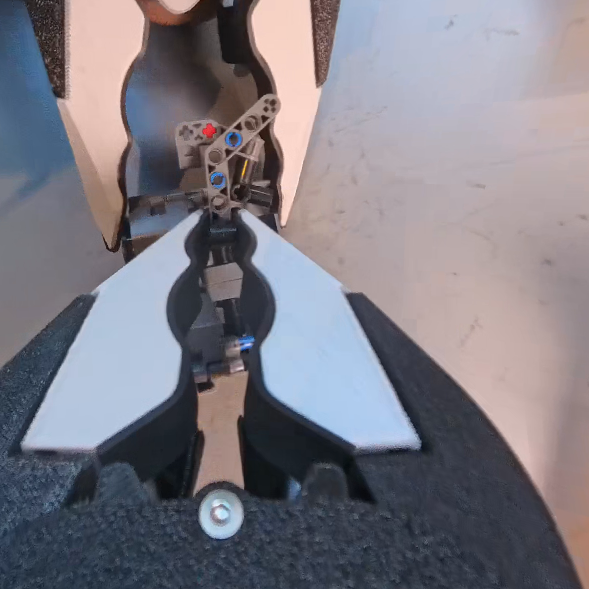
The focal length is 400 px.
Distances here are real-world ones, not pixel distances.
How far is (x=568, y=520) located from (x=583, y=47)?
0.721 feet

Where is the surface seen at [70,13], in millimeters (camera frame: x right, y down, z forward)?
(-70, -88, 107)

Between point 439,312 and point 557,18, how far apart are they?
0.161 m

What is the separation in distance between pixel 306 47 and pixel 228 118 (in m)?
0.067

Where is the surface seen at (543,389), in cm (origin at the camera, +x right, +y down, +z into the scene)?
(10.7, 4.0, 20.8)

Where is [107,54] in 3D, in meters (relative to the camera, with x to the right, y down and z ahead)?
(-0.062, -0.080, 0.117)

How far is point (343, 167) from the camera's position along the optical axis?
20.4cm

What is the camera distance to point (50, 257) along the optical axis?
0.189 meters

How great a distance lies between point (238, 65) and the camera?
179 mm

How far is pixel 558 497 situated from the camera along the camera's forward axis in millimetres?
207

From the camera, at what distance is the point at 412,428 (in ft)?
0.240

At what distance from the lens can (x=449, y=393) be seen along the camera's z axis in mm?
80

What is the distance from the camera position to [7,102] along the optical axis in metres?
0.190

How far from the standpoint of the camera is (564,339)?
210 mm

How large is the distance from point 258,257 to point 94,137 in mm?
79

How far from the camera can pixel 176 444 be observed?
74mm
